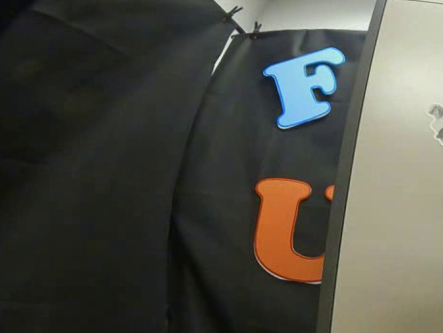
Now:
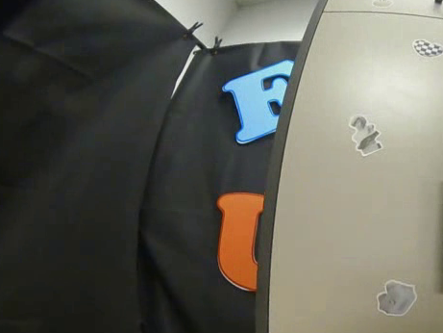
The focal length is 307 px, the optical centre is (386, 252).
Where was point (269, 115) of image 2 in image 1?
[313, 101]
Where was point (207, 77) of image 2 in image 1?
[246, 61]
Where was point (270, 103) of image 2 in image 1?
[313, 89]
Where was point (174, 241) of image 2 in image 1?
[208, 226]
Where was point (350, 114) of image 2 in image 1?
[426, 102]
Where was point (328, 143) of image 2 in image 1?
[404, 131]
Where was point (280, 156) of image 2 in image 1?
[352, 141]
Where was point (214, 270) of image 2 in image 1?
[250, 258]
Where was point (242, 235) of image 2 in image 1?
[281, 222]
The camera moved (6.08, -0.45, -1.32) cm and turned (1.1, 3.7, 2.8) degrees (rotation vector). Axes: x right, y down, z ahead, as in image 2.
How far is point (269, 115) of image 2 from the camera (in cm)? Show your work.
Same point in image 1: (313, 101)
Lens distortion: too large to triangulate
Depth ≈ 75.7 cm
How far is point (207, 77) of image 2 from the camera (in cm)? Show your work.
Same point in image 1: (246, 61)
Lens distortion: too large to triangulate
Depth ≈ 72.8 cm
